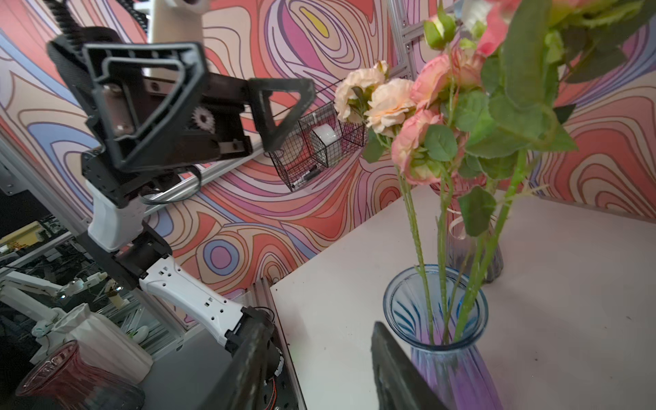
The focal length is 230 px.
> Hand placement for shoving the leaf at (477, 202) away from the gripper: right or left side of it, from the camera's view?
Left
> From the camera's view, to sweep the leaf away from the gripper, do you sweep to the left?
No
